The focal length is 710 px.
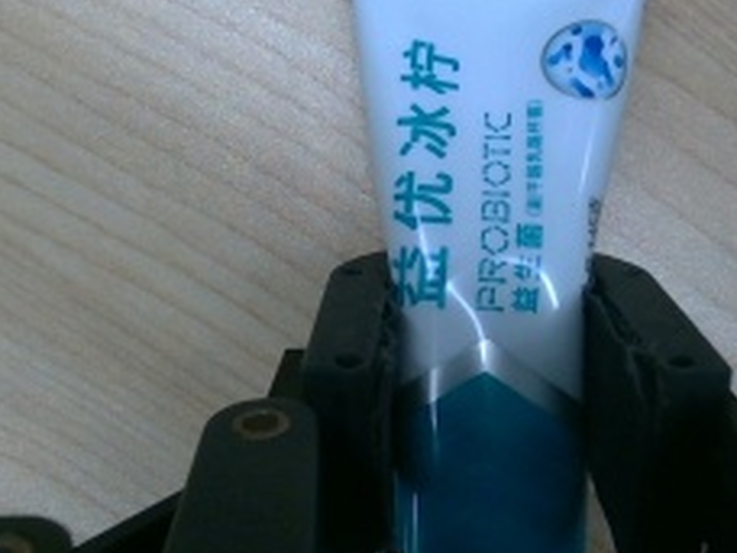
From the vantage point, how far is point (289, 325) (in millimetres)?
114

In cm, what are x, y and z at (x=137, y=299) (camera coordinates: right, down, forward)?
(-3.7, 0.4, 11.6)

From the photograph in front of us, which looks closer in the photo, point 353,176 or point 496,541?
point 496,541

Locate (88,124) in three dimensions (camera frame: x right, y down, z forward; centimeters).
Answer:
(-4.5, -2.4, 11.6)

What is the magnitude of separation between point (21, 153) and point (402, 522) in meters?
0.084

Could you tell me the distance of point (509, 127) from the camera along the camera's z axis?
80 mm

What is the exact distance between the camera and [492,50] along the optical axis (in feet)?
0.259

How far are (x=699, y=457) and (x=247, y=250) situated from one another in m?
0.073

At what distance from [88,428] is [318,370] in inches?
2.46

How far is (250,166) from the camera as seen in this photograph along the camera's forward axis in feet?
0.375

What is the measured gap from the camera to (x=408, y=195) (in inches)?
3.24

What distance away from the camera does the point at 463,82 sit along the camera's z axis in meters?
0.080

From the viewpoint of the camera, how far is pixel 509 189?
8.1cm

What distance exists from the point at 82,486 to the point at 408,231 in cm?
7.2

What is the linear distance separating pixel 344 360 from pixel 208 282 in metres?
0.049

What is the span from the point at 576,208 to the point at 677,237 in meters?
0.038

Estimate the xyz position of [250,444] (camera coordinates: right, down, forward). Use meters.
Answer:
(-0.011, 0.015, 0.066)

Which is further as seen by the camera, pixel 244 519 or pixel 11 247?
pixel 11 247

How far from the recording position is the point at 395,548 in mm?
81

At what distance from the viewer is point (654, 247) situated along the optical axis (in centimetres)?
11.0

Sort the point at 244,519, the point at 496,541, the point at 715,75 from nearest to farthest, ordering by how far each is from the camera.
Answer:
the point at 244,519, the point at 496,541, the point at 715,75

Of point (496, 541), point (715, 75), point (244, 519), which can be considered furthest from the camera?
point (715, 75)
